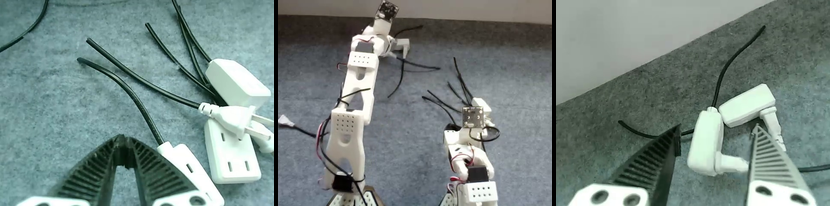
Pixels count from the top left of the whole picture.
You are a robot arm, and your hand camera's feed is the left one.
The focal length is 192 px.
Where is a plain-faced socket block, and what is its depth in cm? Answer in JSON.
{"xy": [237, 81], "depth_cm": 15.5}
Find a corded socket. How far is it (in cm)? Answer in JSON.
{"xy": [188, 165], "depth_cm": 14.4}
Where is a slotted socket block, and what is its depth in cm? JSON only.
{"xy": [231, 156], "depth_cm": 14.4}
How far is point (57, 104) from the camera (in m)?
0.185
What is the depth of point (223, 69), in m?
0.168
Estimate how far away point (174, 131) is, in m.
0.173
